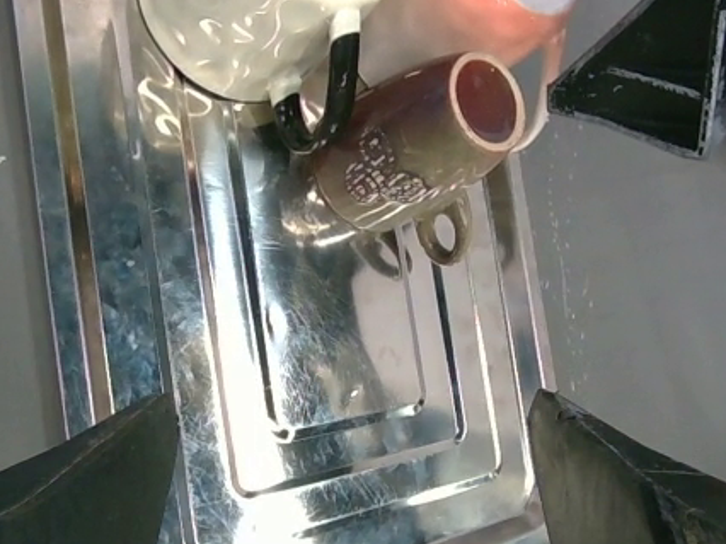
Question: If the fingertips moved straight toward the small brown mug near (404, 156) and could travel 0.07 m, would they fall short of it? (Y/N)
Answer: Y

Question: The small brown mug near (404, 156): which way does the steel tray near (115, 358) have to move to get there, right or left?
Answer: right

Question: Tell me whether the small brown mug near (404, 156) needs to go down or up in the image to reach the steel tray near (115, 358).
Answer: down

